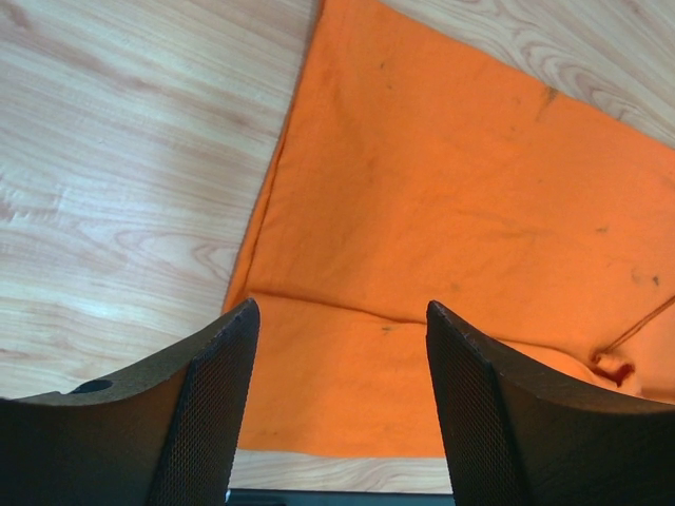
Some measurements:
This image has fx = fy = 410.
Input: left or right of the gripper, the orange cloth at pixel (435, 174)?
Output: Right
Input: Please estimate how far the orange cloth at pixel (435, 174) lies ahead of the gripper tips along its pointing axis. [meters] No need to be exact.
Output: 0.15 meters
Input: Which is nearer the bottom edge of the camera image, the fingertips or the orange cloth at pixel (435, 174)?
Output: The fingertips
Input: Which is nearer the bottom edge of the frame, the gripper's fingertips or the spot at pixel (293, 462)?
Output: The spot at pixel (293, 462)
